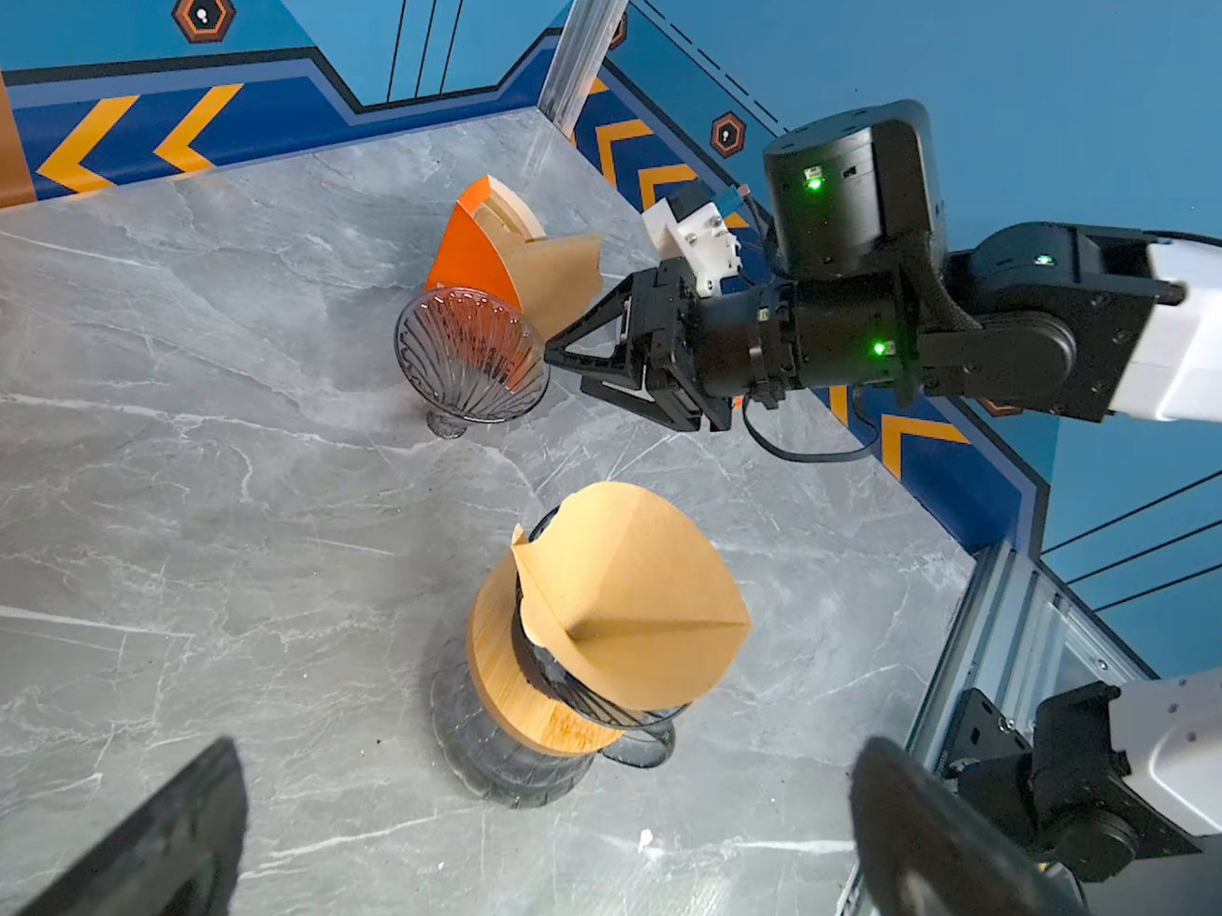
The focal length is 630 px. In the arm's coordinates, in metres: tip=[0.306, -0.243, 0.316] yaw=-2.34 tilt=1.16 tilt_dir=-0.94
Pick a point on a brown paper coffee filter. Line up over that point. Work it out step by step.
Brown paper coffee filter: at (634, 609)
Where the gripper would land: (323, 896)
Gap right in the picture ~ 0.113 m
Gap up in the picture ~ 0.102 m
Picture right, in the arm's axes = (cos(yaw), sin(yaw)) = (cos(-2.34), sin(-2.34)) = (-0.696, -0.718)
Picture up, in the arm's axes = (-sin(yaw), cos(yaw)) = (0.718, -0.696)
Move = gap right * picture right + gap up * picture up = 0.113 * (-0.696, -0.718) + 0.102 * (0.718, -0.696) = (-0.005, -0.152) m
New position = tip + move = (0.306, -0.243) + (-0.005, -0.152) = (0.301, -0.395) m
Length of the move = sqrt((-0.005)**2 + (-0.152)**2) = 0.152 m
Already lined up (within 0.02 m)? 0.152 >= 0.02, so no
